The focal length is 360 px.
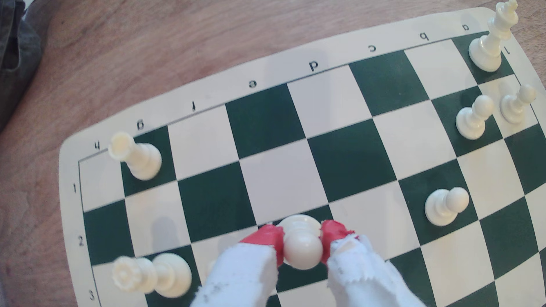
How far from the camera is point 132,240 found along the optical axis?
0.607ft

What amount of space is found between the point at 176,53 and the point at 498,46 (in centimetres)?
20.8

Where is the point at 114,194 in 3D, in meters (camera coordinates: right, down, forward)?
(-0.097, 0.024, 0.196)

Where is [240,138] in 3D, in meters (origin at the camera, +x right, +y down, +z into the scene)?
(-0.017, -0.008, 0.193)

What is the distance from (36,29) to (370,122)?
1.200ft

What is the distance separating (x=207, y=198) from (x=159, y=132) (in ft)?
0.171

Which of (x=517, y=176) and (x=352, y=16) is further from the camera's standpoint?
(x=352, y=16)

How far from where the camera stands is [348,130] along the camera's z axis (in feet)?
0.606

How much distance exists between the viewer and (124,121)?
0.211 meters

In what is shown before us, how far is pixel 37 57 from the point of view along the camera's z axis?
0.810ft

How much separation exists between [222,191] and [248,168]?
1.8cm

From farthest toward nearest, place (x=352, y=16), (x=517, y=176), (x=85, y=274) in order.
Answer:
(x=352, y=16), (x=85, y=274), (x=517, y=176)

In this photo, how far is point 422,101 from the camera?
0.183 metres

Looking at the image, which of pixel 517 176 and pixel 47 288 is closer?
pixel 517 176

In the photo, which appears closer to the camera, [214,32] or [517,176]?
[517,176]

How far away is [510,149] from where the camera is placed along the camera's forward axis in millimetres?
165

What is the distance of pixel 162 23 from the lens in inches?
9.25

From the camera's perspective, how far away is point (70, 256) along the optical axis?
188mm

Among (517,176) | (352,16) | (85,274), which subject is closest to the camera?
(517,176)

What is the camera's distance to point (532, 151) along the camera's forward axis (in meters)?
0.161

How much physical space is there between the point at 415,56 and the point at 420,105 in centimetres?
3.4

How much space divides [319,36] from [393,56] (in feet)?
0.154

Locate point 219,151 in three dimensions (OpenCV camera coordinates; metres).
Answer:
(-0.029, -0.001, 0.193)
